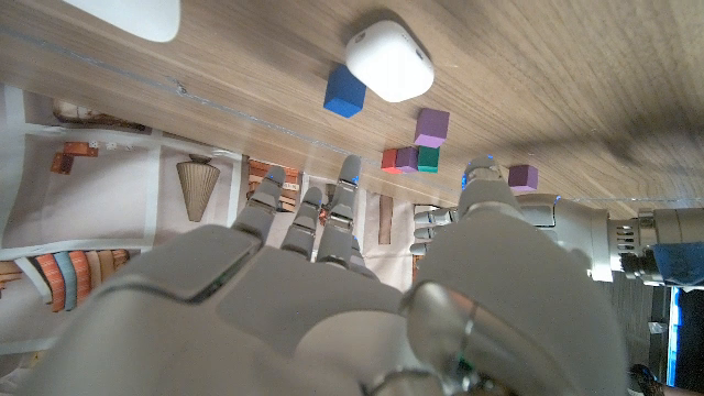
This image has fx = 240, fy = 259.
Query: How far away does the purple cube at (431, 125) sit from the point where this was shot?
(A) 15 centimetres (B) 23 centimetres
Result: (B)
Query: Please determine whether the blue cube at (344, 91) is closer to the camera than pixel (249, 149).
(A) Yes (B) No
Result: (A)
Query: Pixel (315, 64) or pixel (534, 160), farther from camera?
(A) pixel (315, 64) (B) pixel (534, 160)
Result: (B)
Query: Which is closest to the camera between pixel (149, 86) and pixel (129, 29)?
(A) pixel (149, 86) (B) pixel (129, 29)
Result: (B)
Query: Measure the blue cube at (344, 91) to the purple cube at (431, 125), straight line.
(A) 9 centimetres (B) 5 centimetres (C) 3 centimetres (D) 2 centimetres
Result: (A)
Query: In terms of distance from the camera, does pixel (386, 212) exceed pixel (206, 53)?
(A) Yes (B) No
Result: (A)
